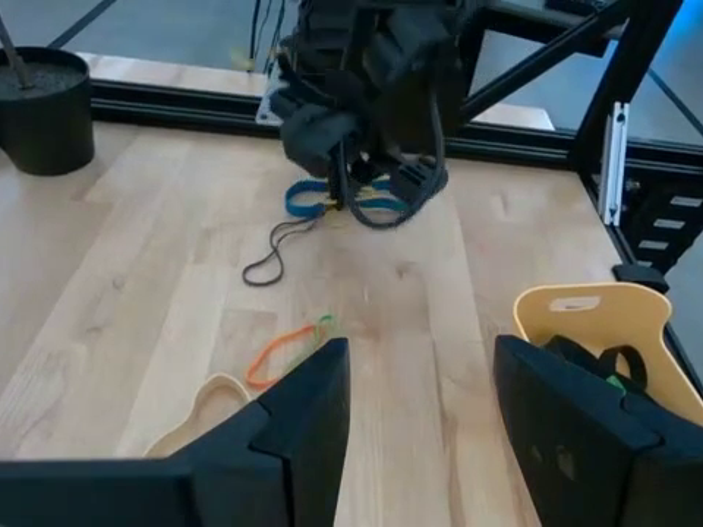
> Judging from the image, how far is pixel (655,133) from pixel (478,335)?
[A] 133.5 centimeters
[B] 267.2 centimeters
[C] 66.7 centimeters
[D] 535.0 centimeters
[B]
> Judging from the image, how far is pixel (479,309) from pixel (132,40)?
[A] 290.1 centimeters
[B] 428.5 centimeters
[A]
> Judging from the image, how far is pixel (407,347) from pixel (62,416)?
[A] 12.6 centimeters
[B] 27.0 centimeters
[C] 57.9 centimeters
[B]
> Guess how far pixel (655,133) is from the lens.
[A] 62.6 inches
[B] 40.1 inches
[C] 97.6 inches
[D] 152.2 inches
[C]
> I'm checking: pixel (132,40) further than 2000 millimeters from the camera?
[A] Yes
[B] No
[A]
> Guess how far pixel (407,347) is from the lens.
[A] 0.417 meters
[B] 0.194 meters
[A]
